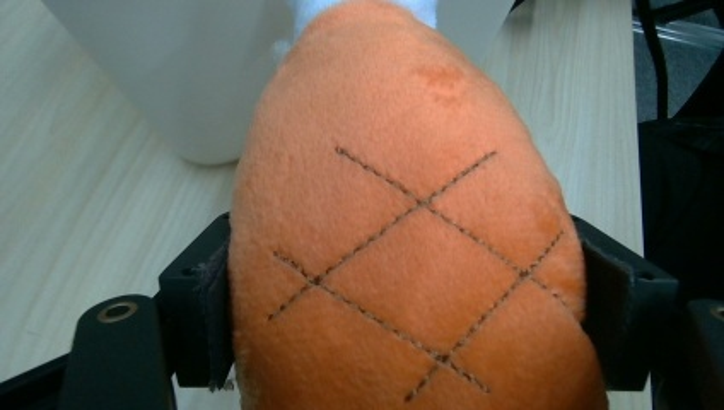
What's the camera depth reading for the point at [675, 60]? Answer: 1140 millimetres
closest to cam between the point at [134, 262] and the drumstick located at [402, 231]? Answer: the drumstick located at [402, 231]
Which one is more in the foreground, the point at [193, 156] or the point at [309, 344]? Answer: the point at [309, 344]
Find the distance between the point at [697, 132] and the camera. Answer: 403 millimetres
Find the distance between the point at [456, 28] and the camera. Answer: 229 millimetres
